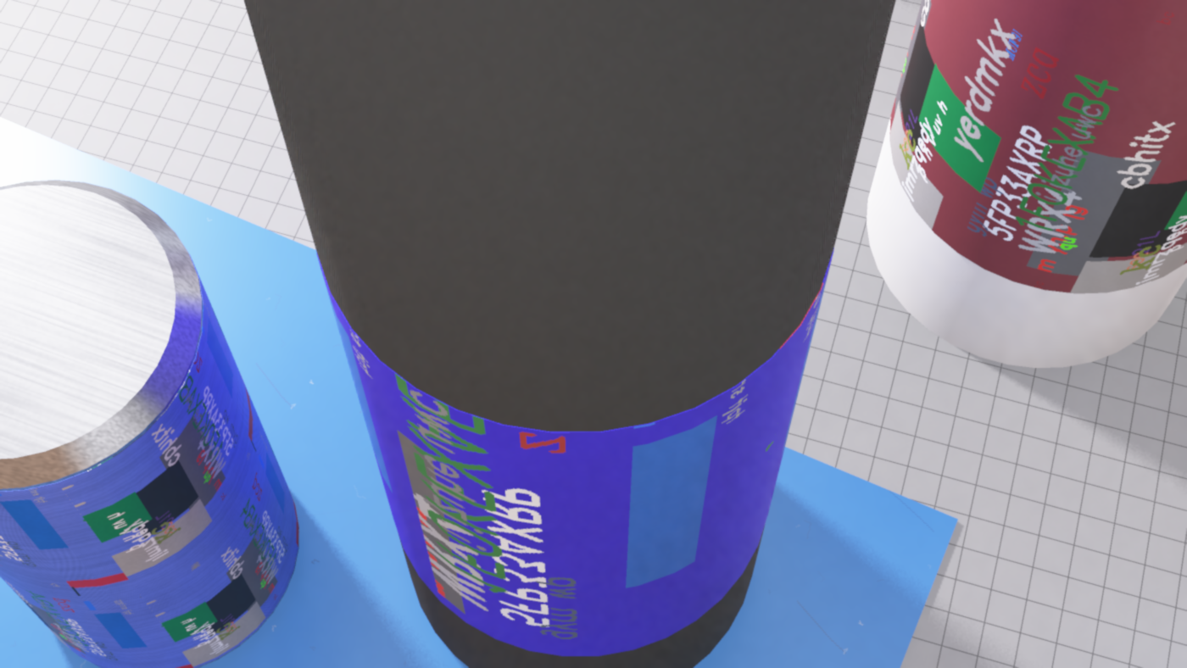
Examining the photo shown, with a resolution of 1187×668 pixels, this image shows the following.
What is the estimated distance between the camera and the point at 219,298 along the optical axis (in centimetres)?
44.0

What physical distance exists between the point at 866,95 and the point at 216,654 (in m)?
0.24

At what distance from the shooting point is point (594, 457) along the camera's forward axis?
0.26 meters

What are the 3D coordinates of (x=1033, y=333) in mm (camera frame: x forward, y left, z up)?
(416, -114, 0)

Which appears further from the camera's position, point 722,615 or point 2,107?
point 2,107

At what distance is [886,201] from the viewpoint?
1.400 ft

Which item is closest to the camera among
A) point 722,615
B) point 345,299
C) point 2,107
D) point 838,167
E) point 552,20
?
point 552,20

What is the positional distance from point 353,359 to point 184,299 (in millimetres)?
44

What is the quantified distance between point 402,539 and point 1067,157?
168mm

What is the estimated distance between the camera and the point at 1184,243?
0.39 m

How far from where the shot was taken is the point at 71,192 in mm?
311

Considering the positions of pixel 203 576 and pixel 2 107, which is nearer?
pixel 203 576

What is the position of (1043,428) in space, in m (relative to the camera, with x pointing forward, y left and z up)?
(0.423, -0.118, -0.025)

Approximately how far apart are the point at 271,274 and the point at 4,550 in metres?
0.14

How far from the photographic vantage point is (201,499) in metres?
0.33

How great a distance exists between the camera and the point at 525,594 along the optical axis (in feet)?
1.05

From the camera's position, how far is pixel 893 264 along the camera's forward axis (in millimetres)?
435
